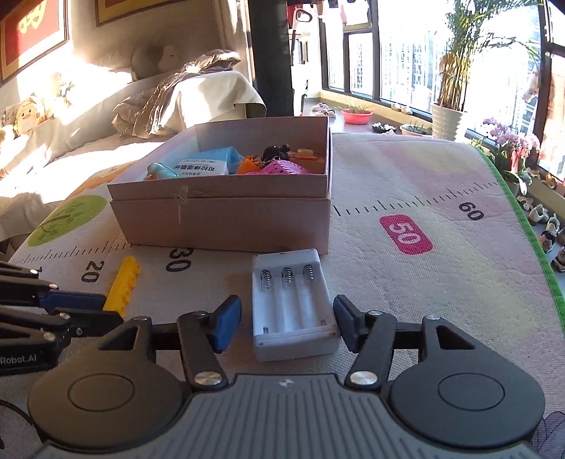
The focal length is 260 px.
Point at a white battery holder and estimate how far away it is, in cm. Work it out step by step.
Position in the image: (293, 302)
Opposite edges: (252, 309), (331, 300)
Span in pixels = √((331 − 252)² + (309 − 300)²) = 80 px
Actual span ≈ 4.2 cm
Distance from the camera = focal length × actual span / span in pixels = 260 × 4.2 / 80 = 13.7 cm
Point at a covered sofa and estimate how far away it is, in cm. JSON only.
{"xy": [177, 95], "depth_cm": 77.2}
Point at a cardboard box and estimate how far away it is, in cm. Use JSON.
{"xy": [226, 212], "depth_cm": 19.3}
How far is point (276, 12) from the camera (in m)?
1.051
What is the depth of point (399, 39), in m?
2.041
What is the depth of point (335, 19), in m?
2.414
